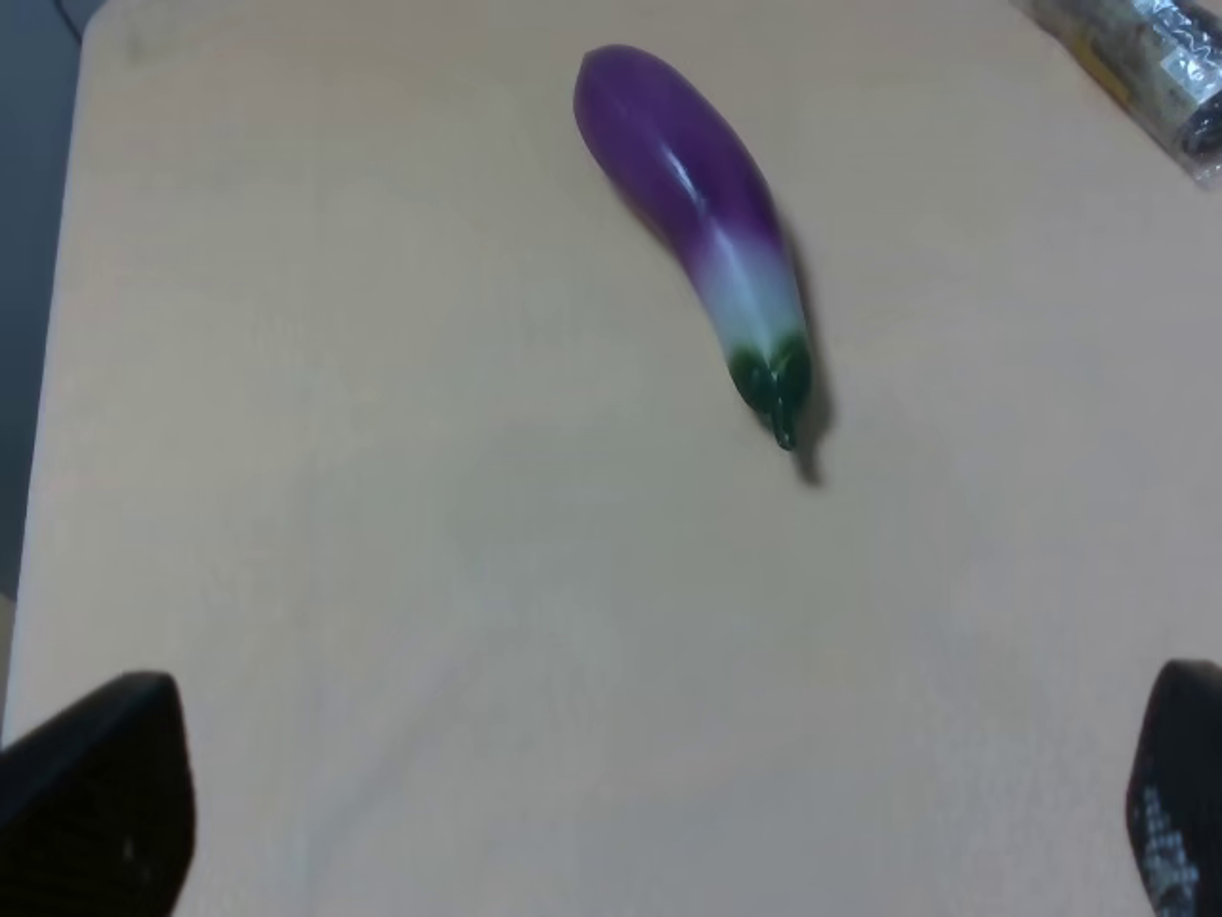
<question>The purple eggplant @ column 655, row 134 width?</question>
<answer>around 0.037 m</answer>
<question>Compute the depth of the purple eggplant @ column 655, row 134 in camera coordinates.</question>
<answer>around 0.414 m</answer>
